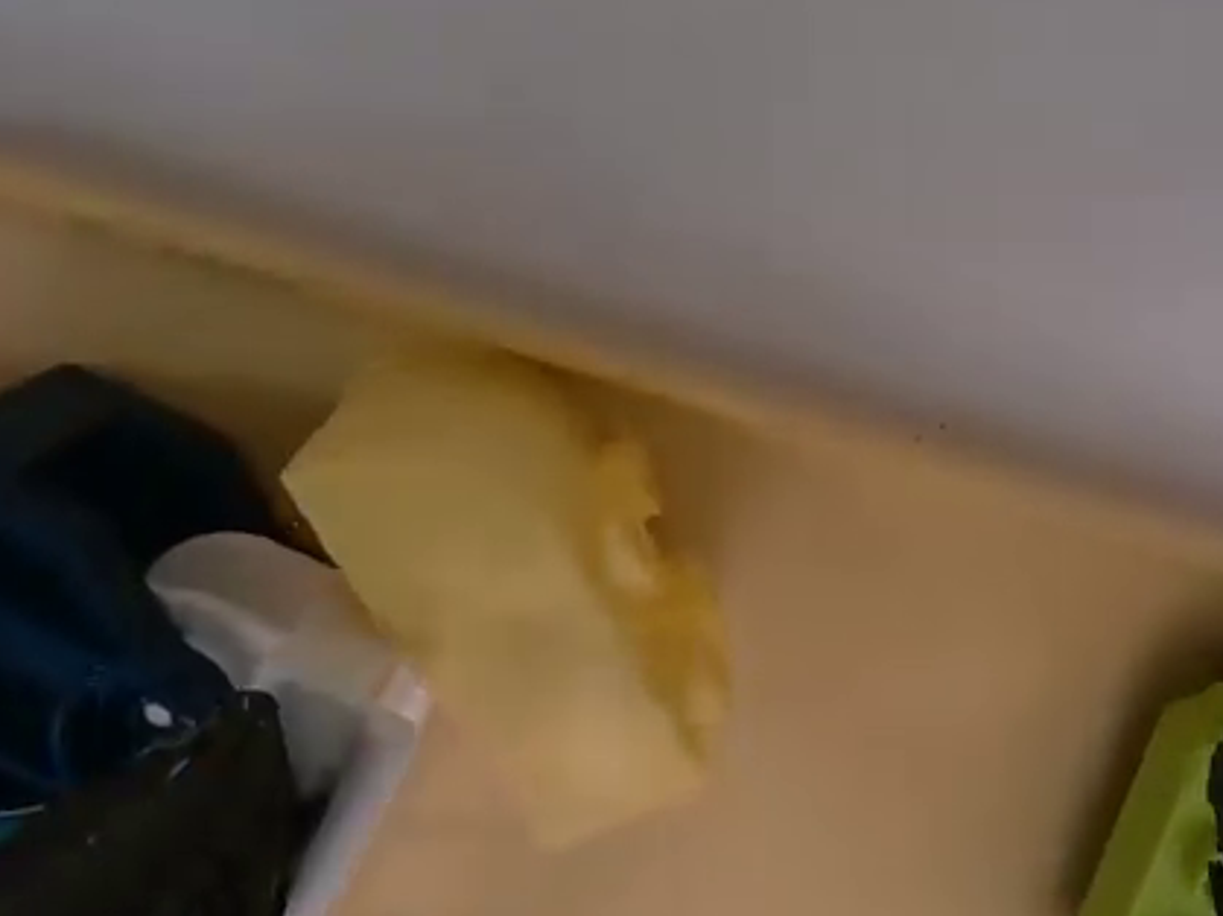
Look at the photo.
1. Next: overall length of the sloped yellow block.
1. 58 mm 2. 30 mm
1
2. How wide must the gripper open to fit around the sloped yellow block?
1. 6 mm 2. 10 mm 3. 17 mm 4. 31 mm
4
